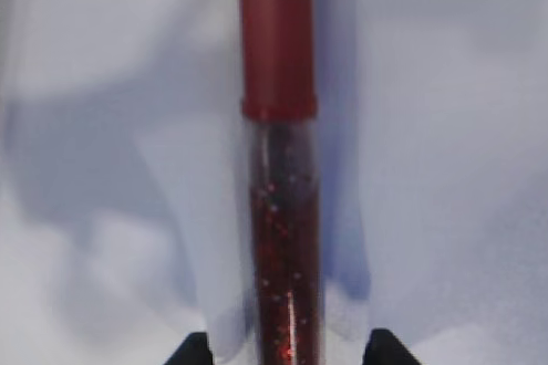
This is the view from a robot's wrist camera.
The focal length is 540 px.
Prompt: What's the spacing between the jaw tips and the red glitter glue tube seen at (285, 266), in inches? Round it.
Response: Around 1 in to the red glitter glue tube seen at (285, 266).

